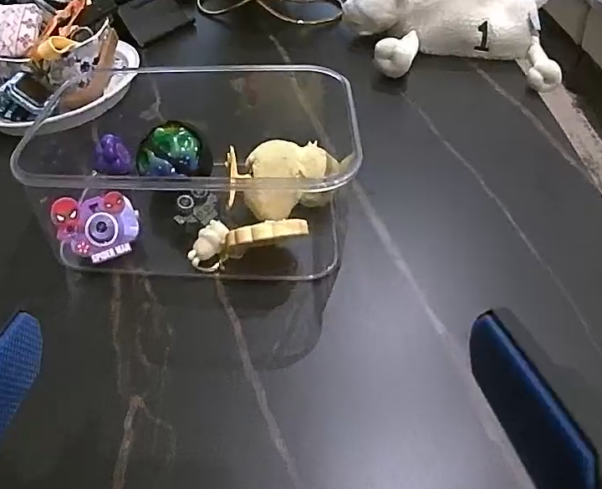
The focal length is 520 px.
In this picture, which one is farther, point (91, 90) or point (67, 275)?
point (91, 90)

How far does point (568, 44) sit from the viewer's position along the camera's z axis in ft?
4.596

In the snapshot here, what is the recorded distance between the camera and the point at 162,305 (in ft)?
1.166

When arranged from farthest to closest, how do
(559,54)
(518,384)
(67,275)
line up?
(559,54) > (67,275) > (518,384)

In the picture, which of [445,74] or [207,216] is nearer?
[207,216]

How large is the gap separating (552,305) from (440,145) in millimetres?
205

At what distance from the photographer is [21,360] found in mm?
99

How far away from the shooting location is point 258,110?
1.404 ft

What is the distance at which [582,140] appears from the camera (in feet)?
3.957

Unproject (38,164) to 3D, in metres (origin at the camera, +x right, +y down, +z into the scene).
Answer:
(-0.195, -0.055, 0.344)

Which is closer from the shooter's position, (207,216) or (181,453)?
(181,453)

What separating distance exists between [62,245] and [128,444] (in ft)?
0.548

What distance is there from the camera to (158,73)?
400 millimetres

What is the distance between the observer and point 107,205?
14.48 inches

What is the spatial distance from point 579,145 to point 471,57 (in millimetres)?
767

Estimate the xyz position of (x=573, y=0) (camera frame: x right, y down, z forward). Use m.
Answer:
(0.809, -0.658, 1.208)

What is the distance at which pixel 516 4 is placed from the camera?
0.580 meters

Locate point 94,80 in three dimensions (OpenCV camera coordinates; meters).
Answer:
(-0.178, -0.137, 0.400)

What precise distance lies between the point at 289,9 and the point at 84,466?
68.1 centimetres

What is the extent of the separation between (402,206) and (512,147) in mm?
158

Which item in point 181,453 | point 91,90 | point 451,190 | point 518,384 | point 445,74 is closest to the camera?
point 518,384

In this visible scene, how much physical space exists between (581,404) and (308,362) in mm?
258

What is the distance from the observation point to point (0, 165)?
1.508 feet
